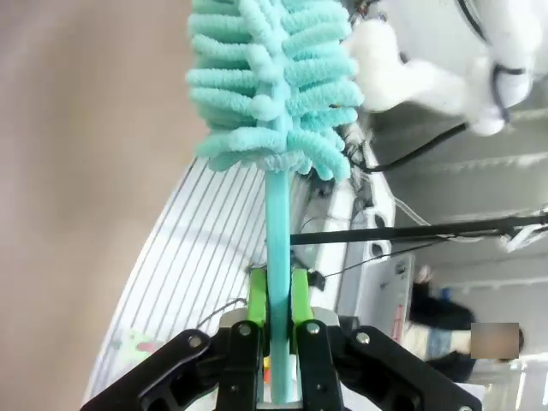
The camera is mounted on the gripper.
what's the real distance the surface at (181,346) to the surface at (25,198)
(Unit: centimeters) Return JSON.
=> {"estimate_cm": 32.0}
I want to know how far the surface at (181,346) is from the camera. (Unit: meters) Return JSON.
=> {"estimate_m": 0.098}
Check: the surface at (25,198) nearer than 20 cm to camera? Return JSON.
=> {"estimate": false}
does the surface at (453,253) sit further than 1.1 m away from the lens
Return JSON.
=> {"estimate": true}
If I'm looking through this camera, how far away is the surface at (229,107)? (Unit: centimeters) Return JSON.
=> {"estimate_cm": 11.2}
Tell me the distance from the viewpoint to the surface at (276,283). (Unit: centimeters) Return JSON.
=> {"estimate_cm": 13.6}
